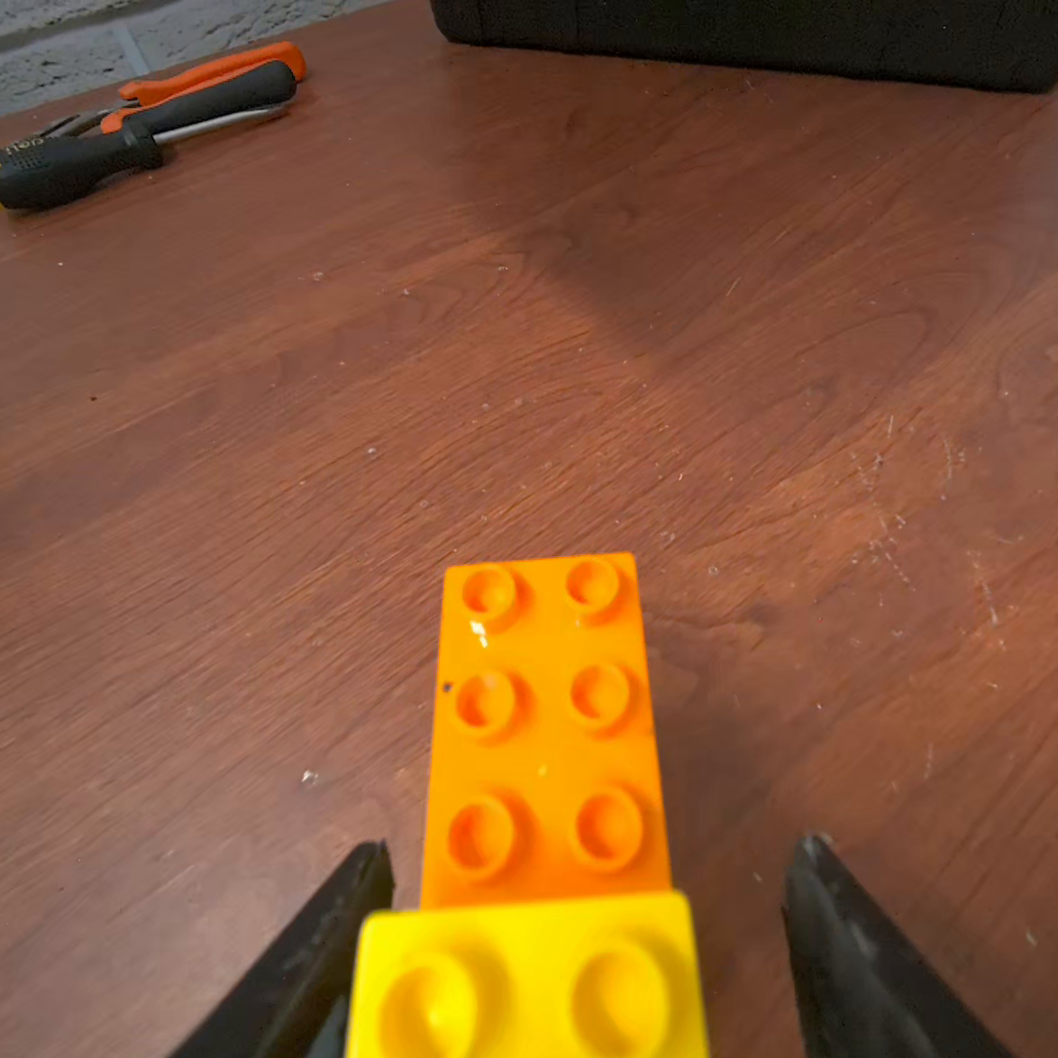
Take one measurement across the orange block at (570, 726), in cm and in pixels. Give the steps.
Real span ≈ 2.9 cm
Edges: (433, 738), (652, 720)
Span in the image = sqrt((652 - 433)^2 + (738 - 720)^2) = 220 px
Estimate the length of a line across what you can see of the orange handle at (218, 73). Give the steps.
Real span ≈ 10.4 cm
Edges: (118, 90), (302, 59)
Span in the image = sqrt((302 - 118)^2 + (90 - 59)^2) = 187 px
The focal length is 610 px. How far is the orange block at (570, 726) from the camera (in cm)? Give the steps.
Distance = focal length * real span / span in the image = 610 * 2.9 / 220 = 8.0 cm
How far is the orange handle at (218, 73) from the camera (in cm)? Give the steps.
Distance = focal length * real span / span in the image = 610 * 10.4 / 187 = 33.9 cm
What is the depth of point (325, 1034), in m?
0.075
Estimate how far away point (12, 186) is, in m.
0.281
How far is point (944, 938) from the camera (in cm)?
12.0
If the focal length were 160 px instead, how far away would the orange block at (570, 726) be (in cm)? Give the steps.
Distance = focal length * real span / span in the image = 160 * 2.9 / 220 = 2.1 cm
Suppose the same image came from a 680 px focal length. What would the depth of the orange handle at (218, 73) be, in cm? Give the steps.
Distance = focal length * real span / span in the image = 680 * 10.4 / 187 = 37.8 cm
